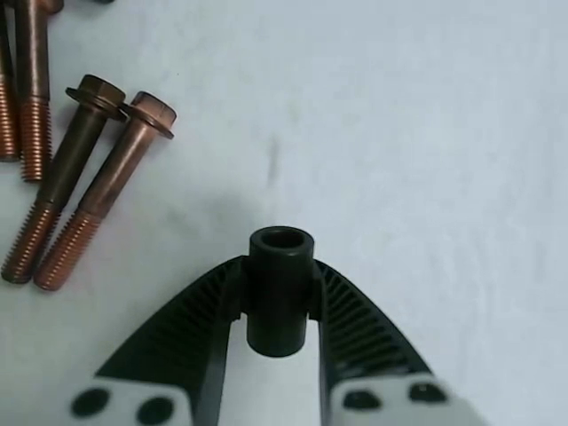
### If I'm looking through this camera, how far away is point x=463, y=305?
Approximately 15.6 centimetres.

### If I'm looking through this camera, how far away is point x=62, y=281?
Approximately 13.9 centimetres.

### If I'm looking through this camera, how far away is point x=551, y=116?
Approximately 16.8 centimetres.

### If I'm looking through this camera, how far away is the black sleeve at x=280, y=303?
Approximately 12.1 centimetres.

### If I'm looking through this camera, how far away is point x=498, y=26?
Approximately 17.0 centimetres.

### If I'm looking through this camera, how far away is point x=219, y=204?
Approximately 15.1 centimetres.

